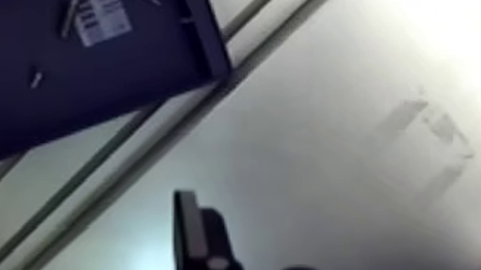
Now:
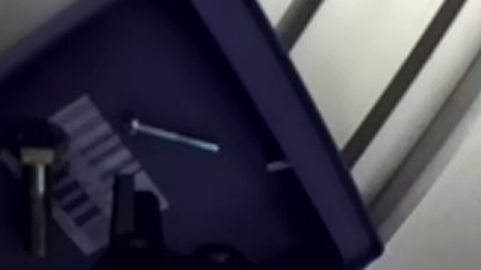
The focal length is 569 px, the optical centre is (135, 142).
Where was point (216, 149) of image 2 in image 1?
[159, 4]
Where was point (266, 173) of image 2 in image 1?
[180, 23]
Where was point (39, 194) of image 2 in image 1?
[73, 2]
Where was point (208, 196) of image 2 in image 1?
[151, 29]
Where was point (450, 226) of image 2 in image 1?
[284, 87]
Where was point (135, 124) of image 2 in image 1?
out of view
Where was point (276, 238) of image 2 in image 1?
[182, 63]
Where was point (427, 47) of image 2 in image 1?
out of view
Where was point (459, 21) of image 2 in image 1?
out of view
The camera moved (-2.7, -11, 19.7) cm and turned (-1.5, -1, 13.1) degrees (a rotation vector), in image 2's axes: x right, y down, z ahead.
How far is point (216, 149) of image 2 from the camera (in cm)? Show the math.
Same point in image 1: (159, 4)
Lens distortion: small
Corrected for the turn = (159, 4) rotated by (1.5, 1, -13.1) degrees = (135, -15)
Shift in y = -15 - 149 = -164 px
Pixels from centre = -15 - 142 = -157 px
Depth = (focal length * move down - pixels from centre * move ahead) / shift = (569 * (-11) - (-157) * 19.7) / (-164) = (-6259 - (-3092.9)) / (-164) = -3166.1 / (-164) = 19.3 cm
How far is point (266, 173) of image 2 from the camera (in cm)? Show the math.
Same point in image 1: (180, 23)
Lens distortion: small
Corrected for the turn = (180, 23) rotated by (1.5, 1, -13.1) degrees = (160, -1)
Shift in y = -1 - 173 = -174 px
Pixels from centre = -1 - 142 = -143 px
Depth = (focal length * move down - pixels from centre * move ahead) / shift = (569 * (-11) - (-143) * 19.7) / (-174) = (-6259 - (-2817.1)) / (-174) = -3441.9 / (-174) = 19.8 cm
